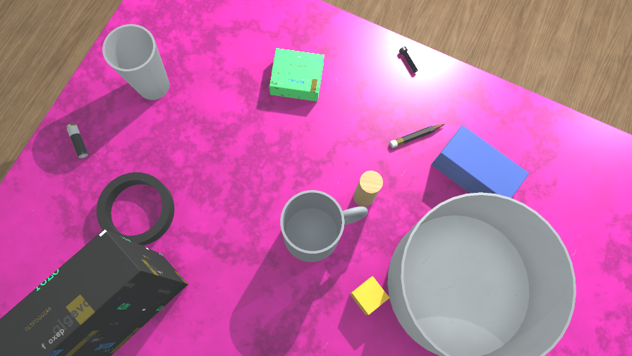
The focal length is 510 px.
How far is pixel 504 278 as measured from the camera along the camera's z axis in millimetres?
694

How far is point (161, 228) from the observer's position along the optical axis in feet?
2.24

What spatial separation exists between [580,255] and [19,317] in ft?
2.23

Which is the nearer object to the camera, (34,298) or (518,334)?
(34,298)

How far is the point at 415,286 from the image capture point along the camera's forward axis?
68.9 centimetres

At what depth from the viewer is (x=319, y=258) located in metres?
0.66

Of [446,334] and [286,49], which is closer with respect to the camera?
[446,334]

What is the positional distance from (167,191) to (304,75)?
251 millimetres

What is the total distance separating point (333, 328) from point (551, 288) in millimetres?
277

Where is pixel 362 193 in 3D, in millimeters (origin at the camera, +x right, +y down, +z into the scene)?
(60, 19, 655)

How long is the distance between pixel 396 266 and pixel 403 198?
5.05 inches

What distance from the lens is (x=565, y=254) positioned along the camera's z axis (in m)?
0.59

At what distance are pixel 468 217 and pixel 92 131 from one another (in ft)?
1.80

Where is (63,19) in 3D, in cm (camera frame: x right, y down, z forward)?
(-75.3, -47.1, 152.9)

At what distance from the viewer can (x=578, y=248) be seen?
0.71 meters

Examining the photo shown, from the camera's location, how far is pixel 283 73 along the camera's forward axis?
73.6 centimetres

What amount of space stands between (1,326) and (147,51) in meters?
0.40

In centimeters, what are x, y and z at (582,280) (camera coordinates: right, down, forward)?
(36.4, 14.0, 70.0)

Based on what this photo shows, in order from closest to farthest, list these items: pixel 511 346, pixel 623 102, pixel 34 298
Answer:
pixel 34 298
pixel 511 346
pixel 623 102

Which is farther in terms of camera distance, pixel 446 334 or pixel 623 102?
pixel 623 102

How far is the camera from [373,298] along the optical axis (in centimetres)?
65.4

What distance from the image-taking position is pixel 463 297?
687 mm

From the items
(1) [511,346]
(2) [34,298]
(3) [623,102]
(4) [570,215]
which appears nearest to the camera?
(2) [34,298]
